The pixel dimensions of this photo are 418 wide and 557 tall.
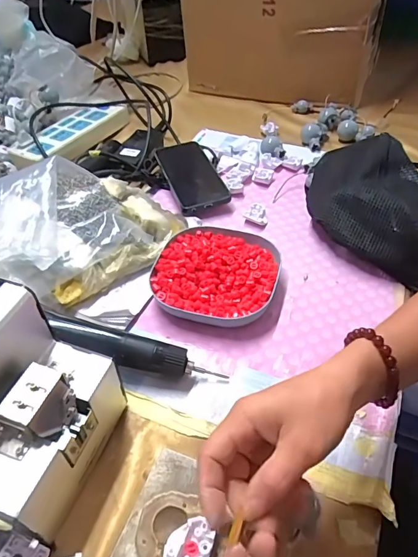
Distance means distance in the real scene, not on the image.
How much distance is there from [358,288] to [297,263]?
8.1 centimetres

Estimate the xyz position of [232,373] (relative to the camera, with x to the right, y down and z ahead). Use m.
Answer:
(0.023, 0.095, 0.410)

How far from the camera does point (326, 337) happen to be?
437 mm

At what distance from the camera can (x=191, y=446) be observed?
35.7 cm

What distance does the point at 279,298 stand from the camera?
47.9 cm

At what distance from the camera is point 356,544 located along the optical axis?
1.012ft

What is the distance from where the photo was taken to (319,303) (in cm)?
47.2

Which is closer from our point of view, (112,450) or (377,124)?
(112,450)

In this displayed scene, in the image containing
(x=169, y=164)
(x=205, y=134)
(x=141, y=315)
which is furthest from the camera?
(x=205, y=134)

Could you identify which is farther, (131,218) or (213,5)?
(213,5)

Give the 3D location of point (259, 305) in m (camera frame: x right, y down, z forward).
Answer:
(0.054, 0.028, 0.436)

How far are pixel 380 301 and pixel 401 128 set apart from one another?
0.497m

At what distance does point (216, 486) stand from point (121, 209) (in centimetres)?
38.4

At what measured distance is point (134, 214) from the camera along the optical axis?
21.07 inches

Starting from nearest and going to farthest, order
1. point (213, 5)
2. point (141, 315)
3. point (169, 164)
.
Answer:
point (141, 315) → point (169, 164) → point (213, 5)

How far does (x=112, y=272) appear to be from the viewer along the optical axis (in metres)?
0.485

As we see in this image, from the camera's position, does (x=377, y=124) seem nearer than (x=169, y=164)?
No

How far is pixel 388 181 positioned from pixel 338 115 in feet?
1.005

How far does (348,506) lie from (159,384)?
0.633 ft

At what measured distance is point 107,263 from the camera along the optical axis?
489 mm

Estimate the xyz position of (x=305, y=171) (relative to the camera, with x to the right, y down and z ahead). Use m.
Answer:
(0.153, -0.170, 0.646)

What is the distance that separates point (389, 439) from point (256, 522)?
17.2cm

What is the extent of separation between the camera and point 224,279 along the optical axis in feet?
1.589
